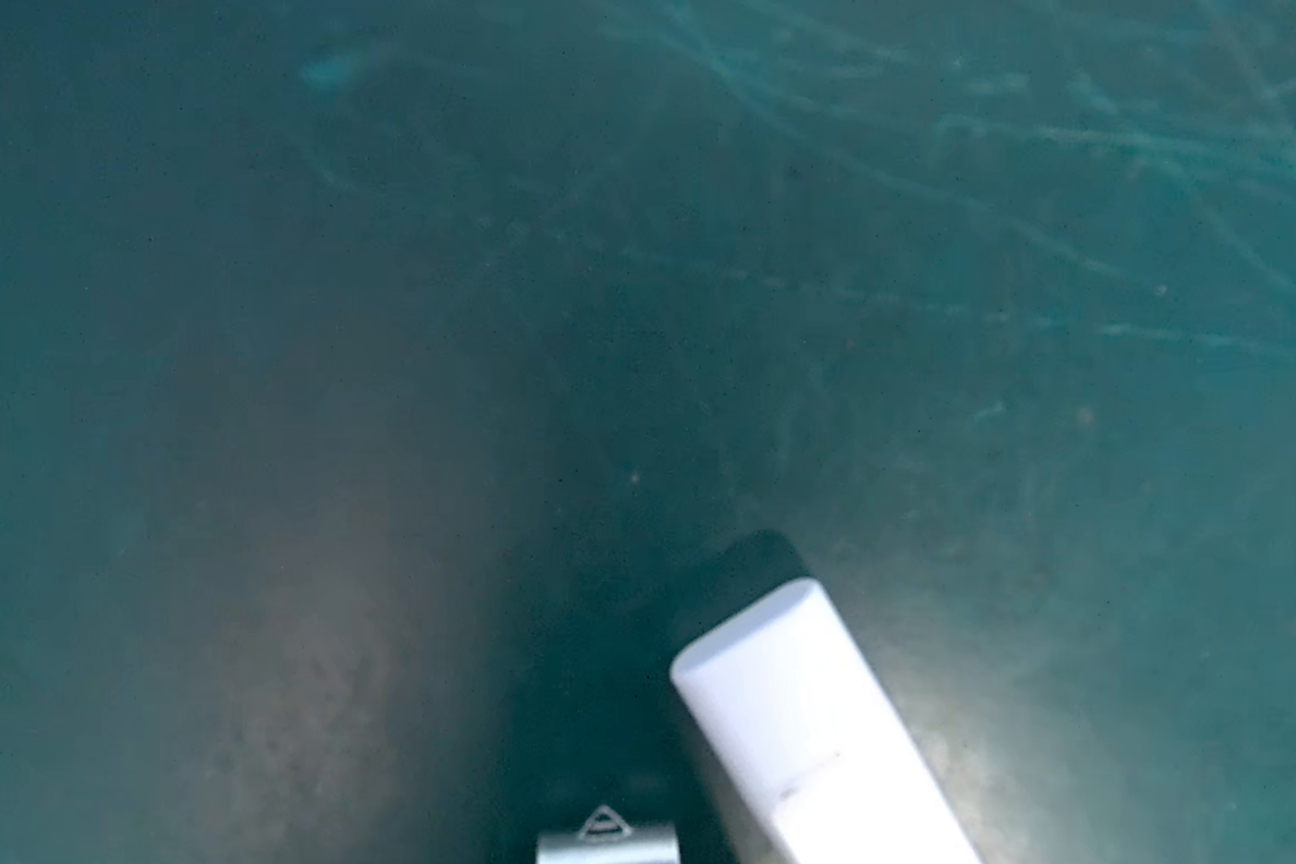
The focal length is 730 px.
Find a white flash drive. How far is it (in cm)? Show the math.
Location: (795, 713)
Edges: (786, 857), (929, 772)
Size in the image = √((929 − 786)² + (857 − 772)²) = 166 px
Actual size ≈ 1.9 cm
Depth = focal length × actual size ÷ size in the image = 730 × 1.9 ÷ 166 = 8.4 cm
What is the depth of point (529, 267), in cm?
7.7
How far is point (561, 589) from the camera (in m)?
0.09
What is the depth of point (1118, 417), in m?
0.08
